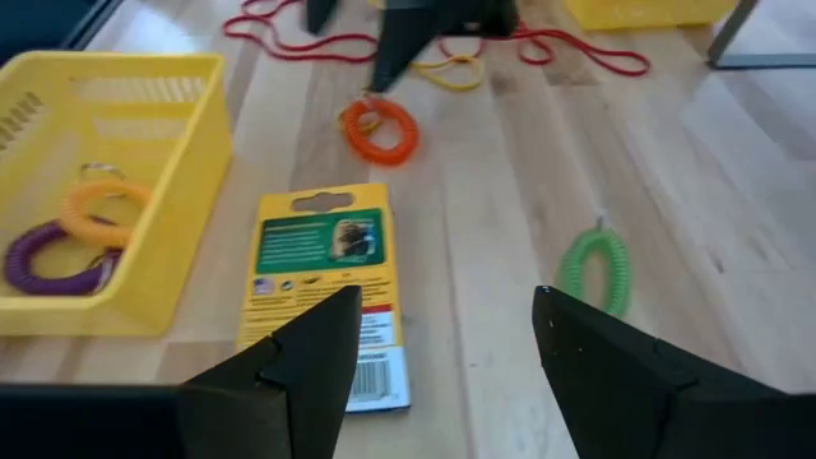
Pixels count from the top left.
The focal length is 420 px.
To bring the tool in line with the orange coil at (386, 157), nudge it left.
The Euclidean distance from the gripper fingertips to the purple coil at (78, 284) is 7.3 inches.
The z-distance from the camera to the orange coil at (386, 157) is 9.9 inches.
Looking down the gripper's axis, the fingertips are behind the green coil at (599, 241) by 4.2 inches.
Horizontally, the green coil at (599, 241) is offset from the gripper to the right.
